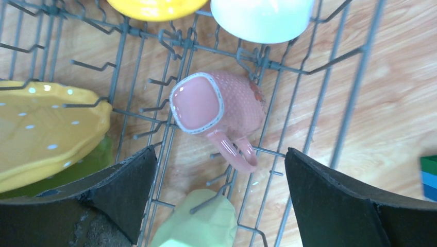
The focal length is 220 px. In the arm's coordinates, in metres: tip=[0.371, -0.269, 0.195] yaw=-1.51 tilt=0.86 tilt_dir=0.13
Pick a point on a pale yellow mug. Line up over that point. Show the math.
Pale yellow mug: at (198, 221)
Where the gripper would land: (224, 142)
Gap right in the picture ≈ -0.025 m
Gap up in the picture ≈ -0.079 m
Picture right, in the arm's axes = (cos(yaw), sin(yaw)) = (cos(-1.51), sin(-1.51)) = (0.061, -0.998)
Picture up, in the arm's axes = (-sin(yaw), cos(yaw)) = (0.998, 0.061)
Move = gap right × picture right + gap up × picture up = -0.025 × (0.061, -0.998) + (-0.079) × (0.998, 0.061) = (-0.080, 0.020) m
Goal = tip + move = (0.371, -0.269) + (-0.080, 0.020) = (0.291, -0.249) m
Distance to move = √((-0.080)² + 0.020²) = 0.082 m
Already lined up (within 0.02 m)? 0.082 ≥ 0.02, so no
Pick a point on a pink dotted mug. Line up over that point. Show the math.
Pink dotted mug: at (216, 105)
Where the gripper would land: (224, 142)
Gap right in the picture ≈ -0.006 m
Gap up in the picture ≈ 0.032 m
Picture right, in the arm's axes = (cos(yaw), sin(yaw)) = (cos(-1.51), sin(-1.51)) = (0.061, -0.998)
Picture up, in the arm's axes = (-sin(yaw), cos(yaw)) = (0.998, 0.061)
Move = gap right × picture right + gap up × picture up = -0.006 × (0.061, -0.998) + 0.032 × (0.998, 0.061) = (0.032, 0.008) m
Goal = tip + move = (0.371, -0.269) + (0.032, 0.008) = (0.403, -0.261) m
Distance to move = √(0.032² + 0.008²) = 0.033 m
Already lined up (within 0.02 m)? 0.033 ≥ 0.02, so no
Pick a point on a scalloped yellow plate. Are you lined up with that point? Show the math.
Scalloped yellow plate: at (47, 128)
Where the gripper would land: (224, 142)
Gap right in the picture ≈ -0.181 m
Gap up in the picture ≈ 0.008 m
Picture right, in the arm's axes = (cos(yaw), sin(yaw)) = (cos(-1.51), sin(-1.51)) = (0.061, -0.998)
Picture up, in the arm's axes = (-sin(yaw), cos(yaw)) = (0.998, 0.061)
Move = gap right × picture right + gap up × picture up = -0.181 × (0.061, -0.998) + 0.008 × (0.998, 0.061) = (-0.003, 0.181) m
Goal = tip + move = (0.371, -0.269) + (-0.003, 0.181) = (0.368, -0.088) m
Distance to move = √((-0.003)² + 0.181²) = 0.181 m
Lined up (within 0.02 m)? 0.181 ≥ 0.02, so no
